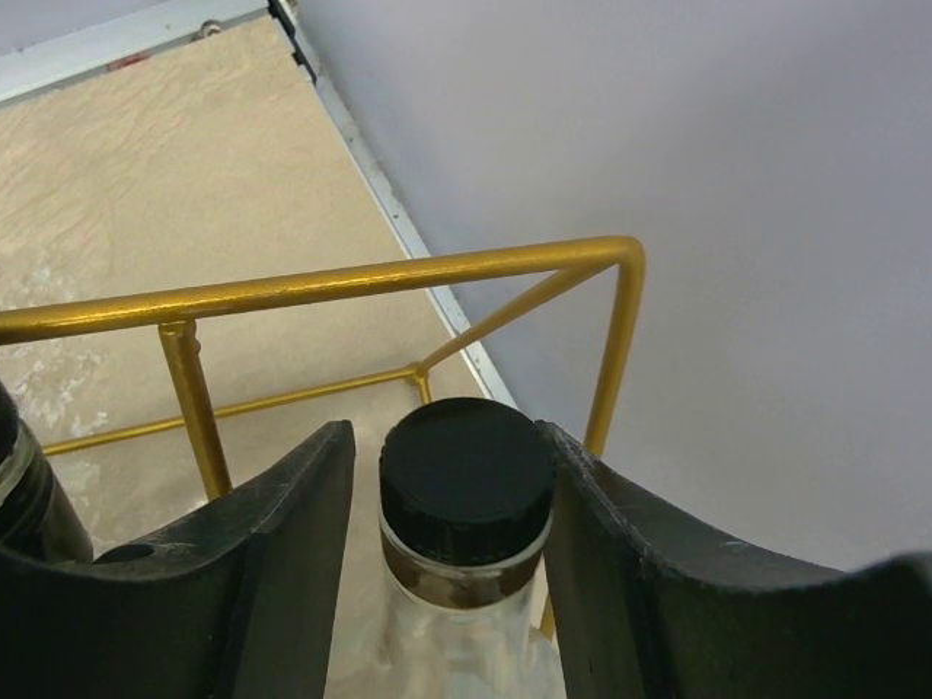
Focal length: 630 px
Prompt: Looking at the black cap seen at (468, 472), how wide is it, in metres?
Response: 0.027 metres

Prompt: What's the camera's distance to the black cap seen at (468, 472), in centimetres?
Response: 10.1 centimetres

